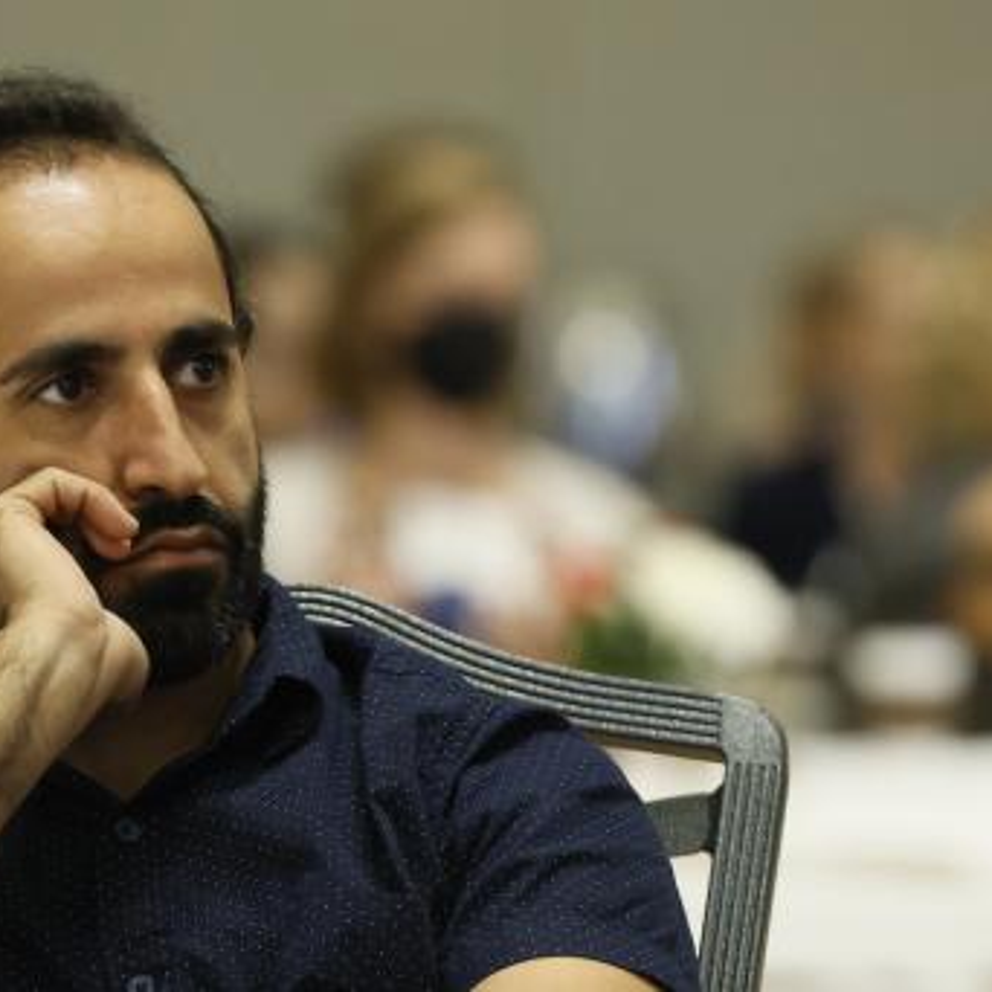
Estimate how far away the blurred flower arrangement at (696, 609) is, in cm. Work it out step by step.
Endpoints: (638, 529), (774, 668)
Real size ~ 22.7 cm
Size in the image = sqrt((774 - 638)**2 + (668 - 529)**2) = 194 px
Focal length ~ 6080 px
Distance from the camera = focal length * real size / size in the image = 6080 * 22.7 / 194 = 711.4 cm
